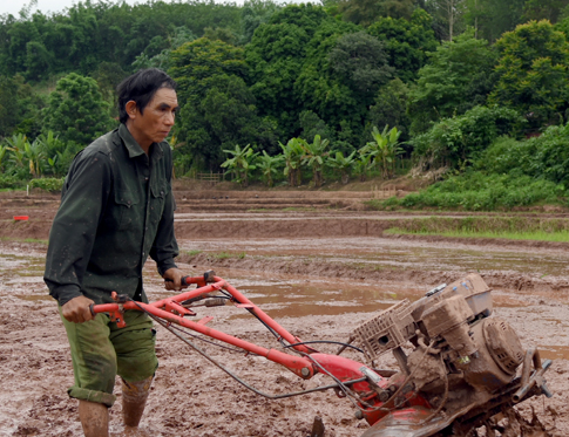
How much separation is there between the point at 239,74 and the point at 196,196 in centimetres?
1108

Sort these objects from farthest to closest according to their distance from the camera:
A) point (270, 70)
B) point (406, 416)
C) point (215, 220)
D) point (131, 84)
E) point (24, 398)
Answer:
point (270, 70) > point (215, 220) > point (24, 398) > point (131, 84) > point (406, 416)

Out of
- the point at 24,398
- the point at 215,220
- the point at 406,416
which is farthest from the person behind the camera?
the point at 215,220

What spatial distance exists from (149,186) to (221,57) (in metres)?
39.2

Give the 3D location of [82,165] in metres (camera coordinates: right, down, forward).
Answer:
(-0.96, -0.25, 3.66)

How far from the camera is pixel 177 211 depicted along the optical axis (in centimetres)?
2860

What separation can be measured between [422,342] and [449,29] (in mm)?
47258

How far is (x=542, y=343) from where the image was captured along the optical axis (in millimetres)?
6897

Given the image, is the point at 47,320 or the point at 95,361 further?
the point at 47,320

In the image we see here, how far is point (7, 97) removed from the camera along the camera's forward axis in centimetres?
5508

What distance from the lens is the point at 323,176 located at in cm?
3804

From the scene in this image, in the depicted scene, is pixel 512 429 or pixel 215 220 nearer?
pixel 512 429

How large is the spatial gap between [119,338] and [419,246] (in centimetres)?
1346

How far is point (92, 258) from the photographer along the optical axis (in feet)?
12.6

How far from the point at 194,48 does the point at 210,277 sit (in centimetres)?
3959

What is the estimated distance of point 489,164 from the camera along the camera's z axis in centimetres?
2902

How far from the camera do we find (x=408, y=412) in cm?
321

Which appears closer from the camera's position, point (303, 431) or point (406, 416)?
point (406, 416)

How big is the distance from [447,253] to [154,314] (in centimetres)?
1223

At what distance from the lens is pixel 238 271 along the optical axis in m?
13.3

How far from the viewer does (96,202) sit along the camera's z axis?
11.9 feet

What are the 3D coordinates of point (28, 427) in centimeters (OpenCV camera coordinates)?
(-160, 131, 477)

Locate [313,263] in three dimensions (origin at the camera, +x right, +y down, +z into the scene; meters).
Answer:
(0.51, 0.78, 13.08)
